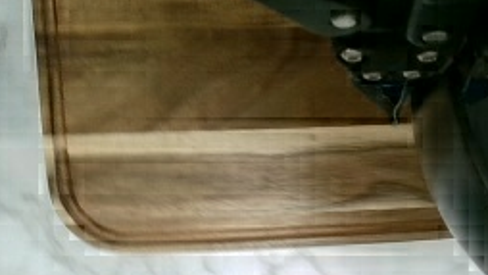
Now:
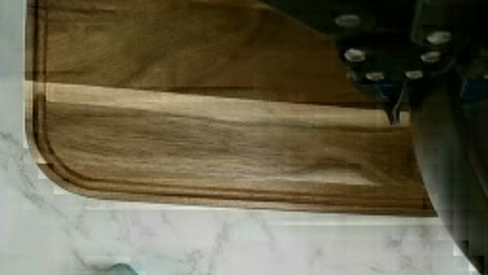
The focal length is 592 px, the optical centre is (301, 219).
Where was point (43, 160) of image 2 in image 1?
[72, 221]
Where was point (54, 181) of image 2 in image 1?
[86, 242]
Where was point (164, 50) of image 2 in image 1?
[190, 86]
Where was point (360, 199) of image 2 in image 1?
[419, 223]
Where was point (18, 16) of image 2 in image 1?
[29, 64]
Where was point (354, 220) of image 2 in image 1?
[411, 247]
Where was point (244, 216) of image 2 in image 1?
[293, 255]
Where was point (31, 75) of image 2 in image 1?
[50, 129]
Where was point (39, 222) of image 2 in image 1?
out of view
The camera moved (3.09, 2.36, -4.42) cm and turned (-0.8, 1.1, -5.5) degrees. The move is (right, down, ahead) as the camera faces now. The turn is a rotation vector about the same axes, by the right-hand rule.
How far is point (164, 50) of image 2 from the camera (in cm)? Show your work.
In image 1: (190, 86)
Lens distortion: small
Corrected for the turn = (190, 86) rotated by (0.8, -1.1, 5.5) degrees = (192, 66)
Shift in x = 192 - 164 = 28 px
Pixels from centre = 192 - 301 = -109 px
Depth = (focal length * move right - pixels from centre * move ahead) / shift = (592 * 3.09 - (-109) * (-4.42)) / 28 = (1829.28 - 481.78) / 28 = 1347.5 / 28 = 48.1 cm
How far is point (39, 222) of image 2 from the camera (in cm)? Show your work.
In image 1: out of view, so can't triangulate
Depth: about 48.3 cm
